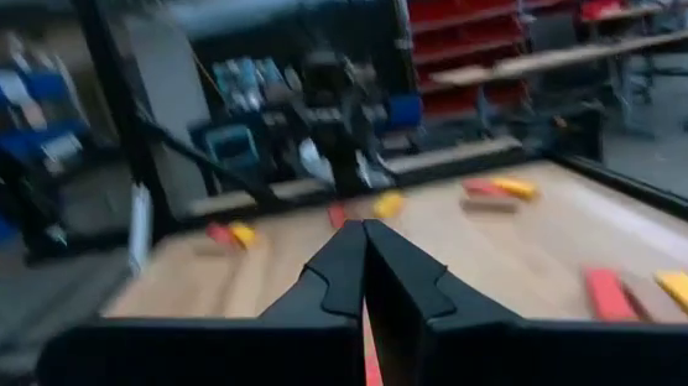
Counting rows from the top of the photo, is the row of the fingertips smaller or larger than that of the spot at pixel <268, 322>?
smaller

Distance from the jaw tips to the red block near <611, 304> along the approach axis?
about 16.9cm

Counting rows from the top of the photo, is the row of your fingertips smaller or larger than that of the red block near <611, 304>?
smaller

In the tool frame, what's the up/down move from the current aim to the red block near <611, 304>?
16.6cm down

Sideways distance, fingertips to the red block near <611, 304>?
22.4cm right

